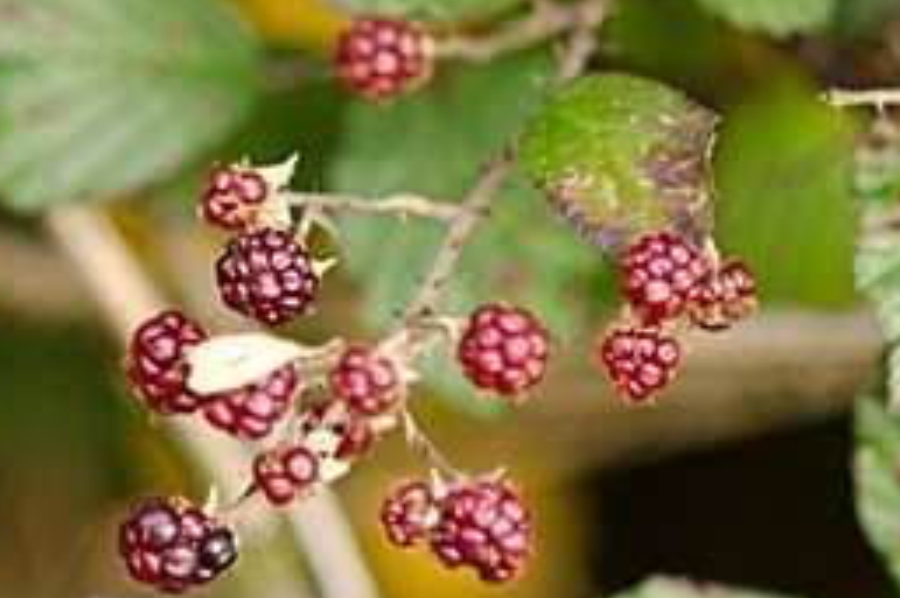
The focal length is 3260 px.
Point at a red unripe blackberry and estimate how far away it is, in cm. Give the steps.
Location: (173, 543)
Edge pixels: (117, 533), (236, 557)
Size in pixels = √((236 − 117)² + (557 − 533)²) = 121 px
Actual size ≈ 1.4 cm
Distance = focal length × actual size ÷ size in pixels = 3260 × 1.4 ÷ 121 = 37.7 cm
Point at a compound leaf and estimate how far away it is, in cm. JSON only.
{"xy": [61, 54], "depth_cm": 47.8}
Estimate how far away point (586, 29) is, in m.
0.441
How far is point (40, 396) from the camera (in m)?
0.628
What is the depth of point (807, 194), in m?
0.516
